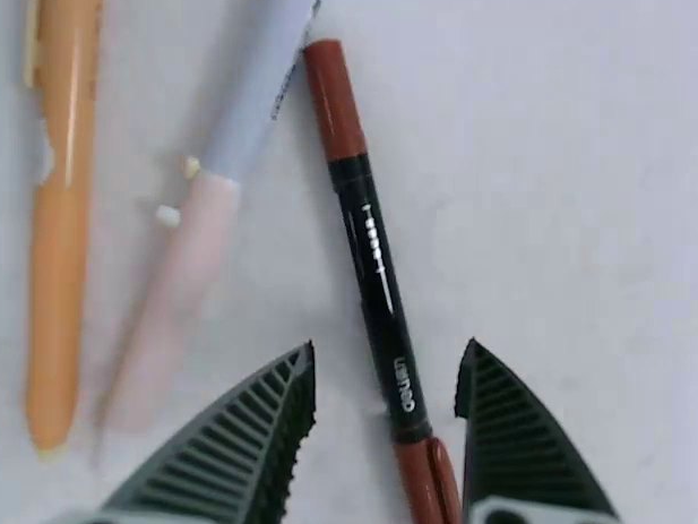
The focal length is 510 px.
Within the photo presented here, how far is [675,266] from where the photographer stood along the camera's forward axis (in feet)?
0.545

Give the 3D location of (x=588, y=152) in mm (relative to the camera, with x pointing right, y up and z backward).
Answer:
(71, 33, -153)

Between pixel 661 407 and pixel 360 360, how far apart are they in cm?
10.7

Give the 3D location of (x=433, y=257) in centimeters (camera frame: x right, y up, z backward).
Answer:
(2.5, 0.1, -15.1)

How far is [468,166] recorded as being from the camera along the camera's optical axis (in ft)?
0.483

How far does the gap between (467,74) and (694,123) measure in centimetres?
7.6

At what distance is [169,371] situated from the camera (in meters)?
0.146

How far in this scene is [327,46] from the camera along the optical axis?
133 mm

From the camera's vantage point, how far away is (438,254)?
0.151 m

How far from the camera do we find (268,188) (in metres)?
0.140

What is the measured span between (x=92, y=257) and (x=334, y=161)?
0.071m

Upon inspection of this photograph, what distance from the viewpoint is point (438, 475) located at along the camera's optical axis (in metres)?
0.159

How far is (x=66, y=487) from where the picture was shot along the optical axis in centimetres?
14.5

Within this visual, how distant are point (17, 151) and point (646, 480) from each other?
22.1 centimetres

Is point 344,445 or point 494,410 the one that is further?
point 344,445

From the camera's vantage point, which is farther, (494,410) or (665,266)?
(665,266)

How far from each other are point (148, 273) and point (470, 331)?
3.83 inches

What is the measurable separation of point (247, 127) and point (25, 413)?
0.099 metres

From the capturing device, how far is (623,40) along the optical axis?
0.149m

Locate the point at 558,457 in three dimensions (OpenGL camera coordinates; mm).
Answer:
(36, -33, -88)

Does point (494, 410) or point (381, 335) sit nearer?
point (494, 410)
